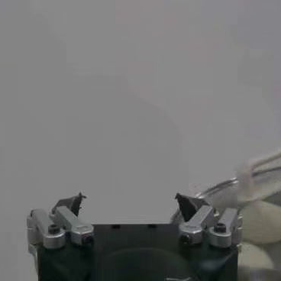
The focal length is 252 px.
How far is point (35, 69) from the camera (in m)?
0.593
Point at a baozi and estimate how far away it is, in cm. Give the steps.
Pixel: (265, 221)
Opposite edges: (266, 202), (270, 243)
Apparent size = sqrt((270 - 266)**2 + (243 - 202)**2) = 41 px
Actual size ~ 5.6 cm
Distance = focal length * actual size / apparent size = 252 * 5.6 / 41 = 34.4 cm
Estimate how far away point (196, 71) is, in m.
0.601
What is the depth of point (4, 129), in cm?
60.1
